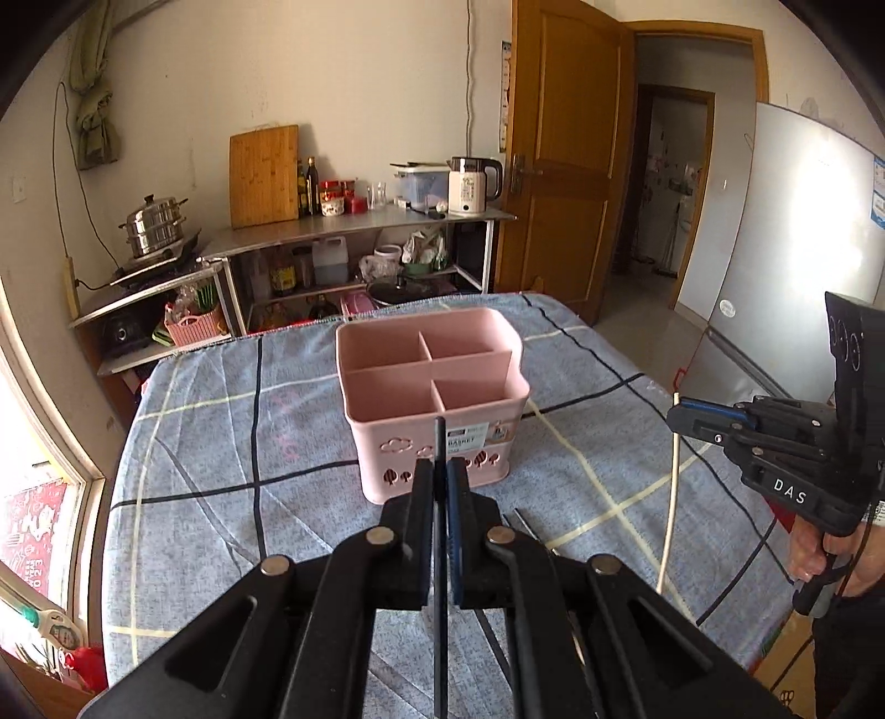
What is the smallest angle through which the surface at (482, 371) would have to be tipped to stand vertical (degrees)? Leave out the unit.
10
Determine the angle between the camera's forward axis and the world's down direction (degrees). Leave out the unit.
54
